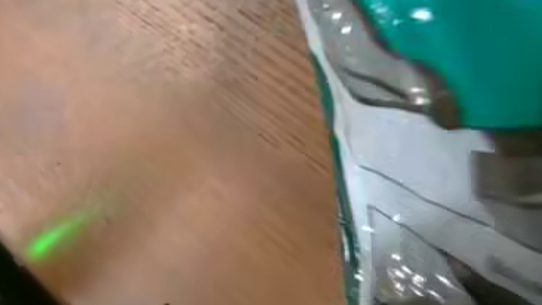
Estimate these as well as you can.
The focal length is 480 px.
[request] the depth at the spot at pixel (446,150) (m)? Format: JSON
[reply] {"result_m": 0.073}
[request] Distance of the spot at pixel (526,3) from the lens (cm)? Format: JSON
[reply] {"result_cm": 5.8}
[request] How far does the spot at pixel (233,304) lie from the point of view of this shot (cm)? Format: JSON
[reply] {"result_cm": 15.5}
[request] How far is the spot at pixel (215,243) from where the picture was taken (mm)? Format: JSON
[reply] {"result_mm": 141}
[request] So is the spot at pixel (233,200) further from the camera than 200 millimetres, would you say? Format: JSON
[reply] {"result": false}
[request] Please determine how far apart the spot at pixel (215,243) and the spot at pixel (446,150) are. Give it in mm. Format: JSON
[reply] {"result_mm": 85}
